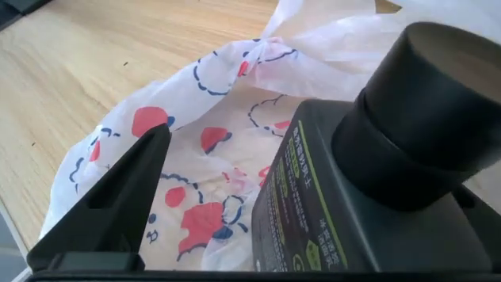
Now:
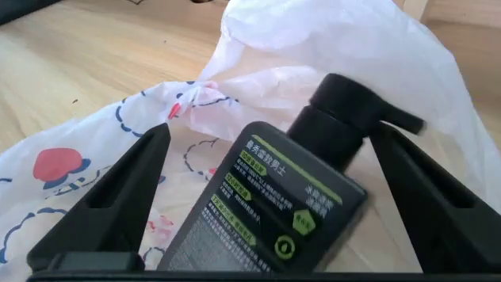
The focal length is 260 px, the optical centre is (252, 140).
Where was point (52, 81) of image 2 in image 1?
[102, 49]
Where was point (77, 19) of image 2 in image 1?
out of view
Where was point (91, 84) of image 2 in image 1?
[137, 49]
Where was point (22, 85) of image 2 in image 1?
[77, 56]
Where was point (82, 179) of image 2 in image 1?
hidden
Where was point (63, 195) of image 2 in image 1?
hidden
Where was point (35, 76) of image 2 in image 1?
[86, 46]
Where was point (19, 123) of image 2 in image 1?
[83, 90]
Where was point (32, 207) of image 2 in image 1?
hidden
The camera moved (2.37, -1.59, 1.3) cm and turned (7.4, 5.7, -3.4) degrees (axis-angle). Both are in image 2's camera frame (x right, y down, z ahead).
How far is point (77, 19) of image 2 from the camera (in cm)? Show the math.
In image 1: out of view, so can't triangulate
Depth ≈ 45.9 cm
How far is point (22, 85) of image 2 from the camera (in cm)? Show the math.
In image 1: (77, 56)
Lens distortion: small
Corrected for the turn = (77, 56) rotated by (-7.4, -5.7, 3.4) degrees = (49, 76)
Disparity in x = 49 − 22 = 27 px
Pixels from centre = 49 − 252 = -203 px
Depth = (focal length × move right − pixels from centre × move ahead) ÷ disparity = (260 × 2.37 − (-203) × 1.3) ÷ 27 = (616.2 − (-263.9)) ÷ 27 = 880.1 ÷ 27 = 32.6 cm
